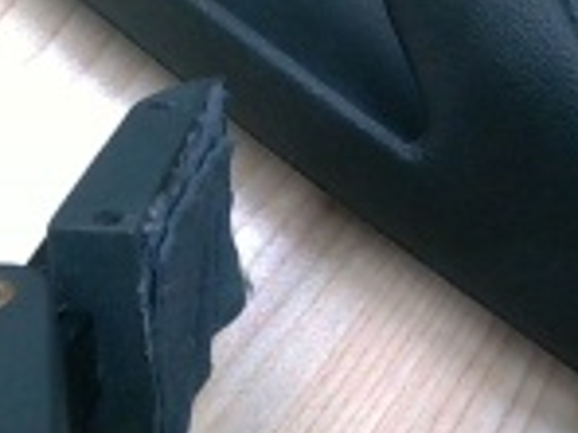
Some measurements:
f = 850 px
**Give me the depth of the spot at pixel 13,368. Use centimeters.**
6.3 centimeters

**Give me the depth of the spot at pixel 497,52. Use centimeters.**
12.0 centimeters

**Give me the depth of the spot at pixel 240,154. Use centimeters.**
15.6 centimeters

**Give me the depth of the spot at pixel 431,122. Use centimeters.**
13.0 centimeters

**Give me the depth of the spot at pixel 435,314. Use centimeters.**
15.2 centimeters

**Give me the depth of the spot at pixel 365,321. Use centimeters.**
15.0 centimeters

